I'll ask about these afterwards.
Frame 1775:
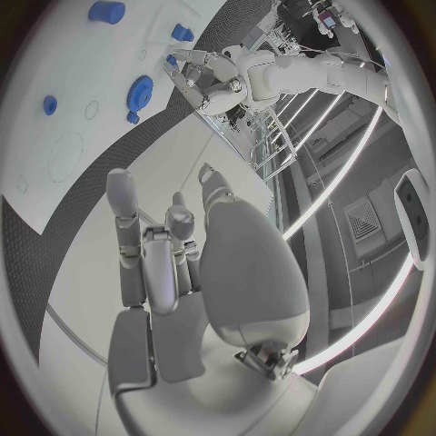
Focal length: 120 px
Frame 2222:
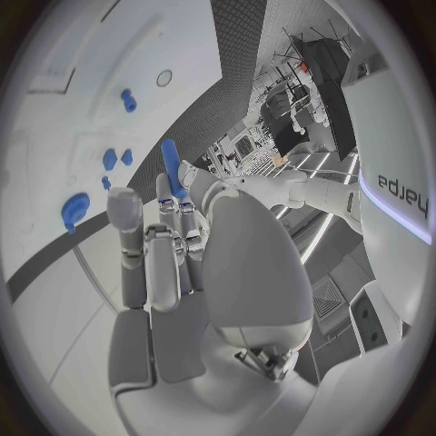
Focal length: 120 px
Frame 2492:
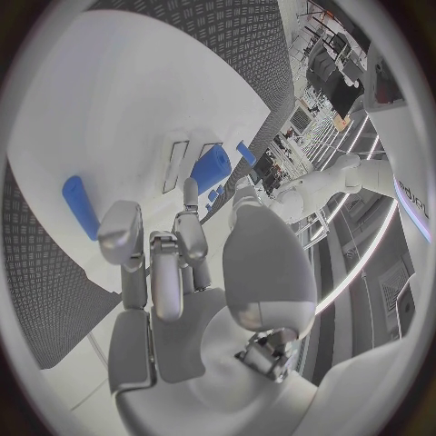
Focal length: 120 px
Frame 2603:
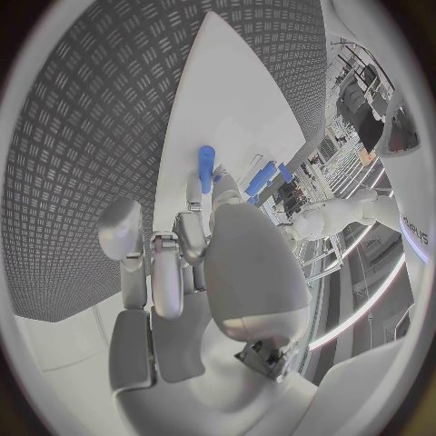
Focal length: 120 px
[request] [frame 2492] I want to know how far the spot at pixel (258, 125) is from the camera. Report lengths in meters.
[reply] Maybe 0.25 m.
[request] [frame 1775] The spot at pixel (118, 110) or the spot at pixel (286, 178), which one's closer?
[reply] The spot at pixel (118, 110).
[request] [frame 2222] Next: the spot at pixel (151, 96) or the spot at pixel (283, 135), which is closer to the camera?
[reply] The spot at pixel (151, 96), I think.
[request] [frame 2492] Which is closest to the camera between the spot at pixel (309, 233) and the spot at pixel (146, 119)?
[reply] The closer one is the spot at pixel (146, 119).
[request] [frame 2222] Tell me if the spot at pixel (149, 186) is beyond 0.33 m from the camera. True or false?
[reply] true
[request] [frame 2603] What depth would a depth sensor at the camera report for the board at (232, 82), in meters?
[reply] I'd estimate 0.07 m.
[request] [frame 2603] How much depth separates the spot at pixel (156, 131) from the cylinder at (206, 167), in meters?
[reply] My estimate is 0.03 m.
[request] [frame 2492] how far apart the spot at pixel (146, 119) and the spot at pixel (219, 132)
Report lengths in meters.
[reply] My estimate is 0.11 m.
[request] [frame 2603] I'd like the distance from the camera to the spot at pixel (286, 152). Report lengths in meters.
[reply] The spot at pixel (286, 152) sits about 0.24 m away.
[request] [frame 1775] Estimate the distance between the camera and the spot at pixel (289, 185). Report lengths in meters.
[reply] About 2.40 m from the camera.
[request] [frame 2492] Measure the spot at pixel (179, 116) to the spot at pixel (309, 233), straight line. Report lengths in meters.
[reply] Just about 3.04 m.
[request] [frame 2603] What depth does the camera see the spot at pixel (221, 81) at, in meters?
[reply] Depth: 0.06 m.
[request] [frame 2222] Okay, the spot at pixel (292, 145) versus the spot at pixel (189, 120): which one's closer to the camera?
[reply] Looks like the spot at pixel (189, 120).
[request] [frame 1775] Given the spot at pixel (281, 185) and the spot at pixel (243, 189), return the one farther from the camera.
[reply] The spot at pixel (281, 185) is farther.
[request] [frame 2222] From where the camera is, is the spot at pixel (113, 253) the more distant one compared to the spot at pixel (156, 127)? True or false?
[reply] true
